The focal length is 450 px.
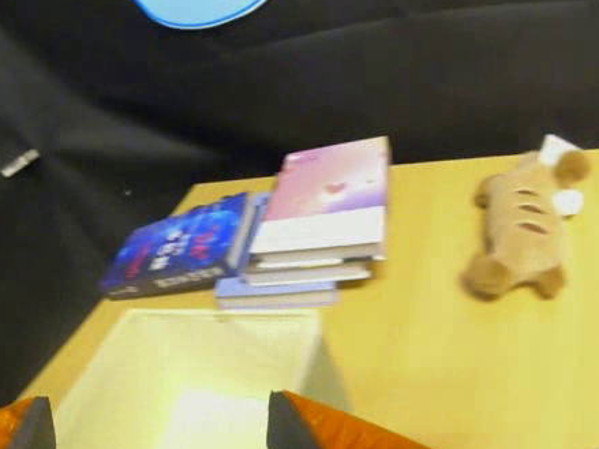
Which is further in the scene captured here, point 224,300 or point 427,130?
point 427,130

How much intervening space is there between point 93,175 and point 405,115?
76.7cm

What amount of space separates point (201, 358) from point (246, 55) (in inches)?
23.39

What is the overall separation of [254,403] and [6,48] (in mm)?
1024

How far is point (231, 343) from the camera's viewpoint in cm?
36.7

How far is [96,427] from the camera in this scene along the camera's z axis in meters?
0.331

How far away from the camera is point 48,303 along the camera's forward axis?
3.180ft

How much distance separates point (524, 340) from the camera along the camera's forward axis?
0.407m

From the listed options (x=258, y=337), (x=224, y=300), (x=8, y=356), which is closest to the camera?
(x=258, y=337)

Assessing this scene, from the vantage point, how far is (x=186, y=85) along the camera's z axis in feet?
2.676

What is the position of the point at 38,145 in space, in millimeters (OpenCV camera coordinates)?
(-637, -233, 964)

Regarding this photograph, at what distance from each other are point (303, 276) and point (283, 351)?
0.611ft

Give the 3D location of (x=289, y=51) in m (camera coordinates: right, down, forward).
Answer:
(0.000, -0.333, 0.713)

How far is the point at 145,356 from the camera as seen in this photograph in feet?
1.304

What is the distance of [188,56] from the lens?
76.5 centimetres

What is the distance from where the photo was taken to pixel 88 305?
1.065 m
